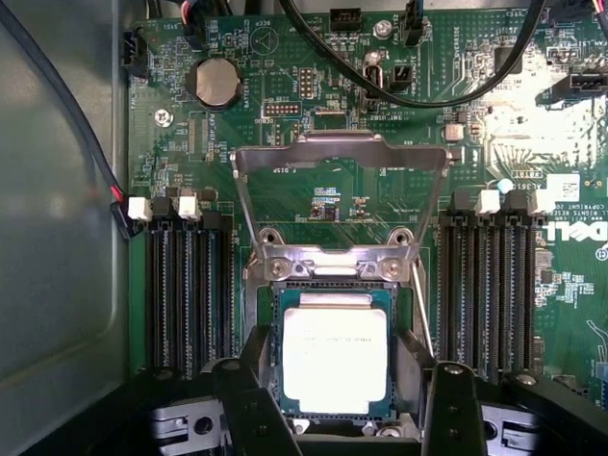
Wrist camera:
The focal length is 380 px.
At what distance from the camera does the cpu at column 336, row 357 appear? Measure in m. around 0.154m
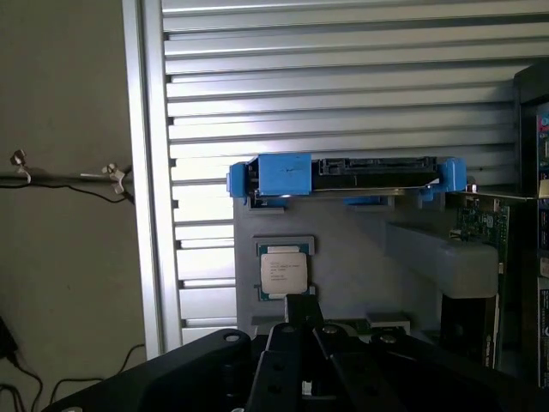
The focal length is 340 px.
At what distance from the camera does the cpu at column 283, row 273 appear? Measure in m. around 0.306m
